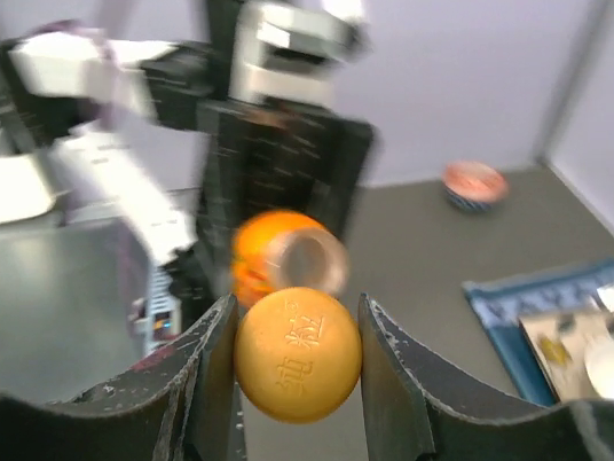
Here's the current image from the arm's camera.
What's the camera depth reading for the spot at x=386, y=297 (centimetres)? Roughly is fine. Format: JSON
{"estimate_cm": 72}
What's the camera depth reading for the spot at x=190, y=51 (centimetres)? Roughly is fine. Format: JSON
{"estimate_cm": 39}
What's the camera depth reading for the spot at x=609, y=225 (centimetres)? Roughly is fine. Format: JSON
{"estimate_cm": 83}
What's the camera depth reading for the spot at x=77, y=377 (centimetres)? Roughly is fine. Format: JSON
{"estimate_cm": 62}
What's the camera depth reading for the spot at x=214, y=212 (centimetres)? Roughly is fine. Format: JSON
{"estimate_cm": 27}
